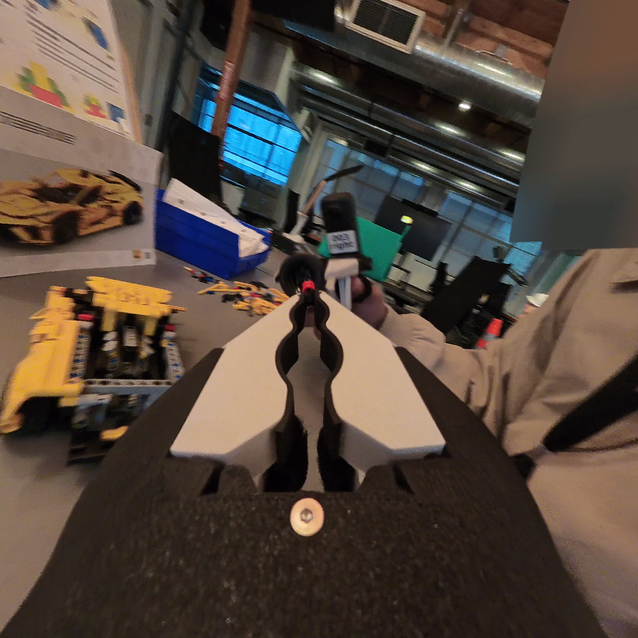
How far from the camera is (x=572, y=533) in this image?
0.650 feet

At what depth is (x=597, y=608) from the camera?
179 mm

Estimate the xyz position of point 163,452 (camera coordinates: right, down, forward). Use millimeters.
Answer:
(-35, 30, 63)

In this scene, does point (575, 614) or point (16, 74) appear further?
point (16, 74)

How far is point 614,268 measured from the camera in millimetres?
270

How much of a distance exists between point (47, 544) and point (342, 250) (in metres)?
0.377

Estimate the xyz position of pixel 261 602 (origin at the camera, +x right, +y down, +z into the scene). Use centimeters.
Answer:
(-0.8, 4.1, 4.0)

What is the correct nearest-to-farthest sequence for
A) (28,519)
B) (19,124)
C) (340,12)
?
(28,519) < (19,124) < (340,12)

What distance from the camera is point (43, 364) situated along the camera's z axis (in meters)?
0.175

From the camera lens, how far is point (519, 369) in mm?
346

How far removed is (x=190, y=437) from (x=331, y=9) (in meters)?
0.992

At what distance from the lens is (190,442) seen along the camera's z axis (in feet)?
0.213

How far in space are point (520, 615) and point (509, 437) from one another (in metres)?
0.330

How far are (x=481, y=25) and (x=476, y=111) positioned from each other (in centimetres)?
131.3

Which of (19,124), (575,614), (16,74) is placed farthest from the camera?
(16,74)

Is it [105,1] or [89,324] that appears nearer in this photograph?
[89,324]

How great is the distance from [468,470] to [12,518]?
0.224 meters

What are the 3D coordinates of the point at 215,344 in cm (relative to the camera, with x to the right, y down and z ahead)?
(-13.7, 3.4, 36.6)

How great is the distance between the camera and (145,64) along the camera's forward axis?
3.988m

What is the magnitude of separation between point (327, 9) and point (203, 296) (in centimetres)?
76.2

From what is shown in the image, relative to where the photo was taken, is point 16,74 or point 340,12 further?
point 340,12

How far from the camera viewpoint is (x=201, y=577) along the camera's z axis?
0.042 m

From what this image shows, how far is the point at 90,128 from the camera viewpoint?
1.124 feet
